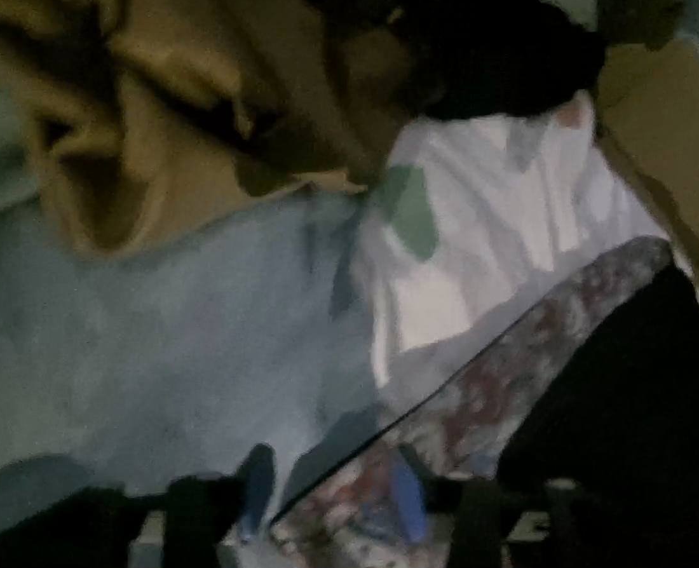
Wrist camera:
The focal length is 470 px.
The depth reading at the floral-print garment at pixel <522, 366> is 29.3 centimetres.
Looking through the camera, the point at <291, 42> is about 20.3 centimetres away.
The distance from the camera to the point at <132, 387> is 16.4 centimetres.
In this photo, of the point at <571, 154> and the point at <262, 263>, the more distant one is the point at <571, 154>.
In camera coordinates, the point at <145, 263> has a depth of 16.9 centimetres.
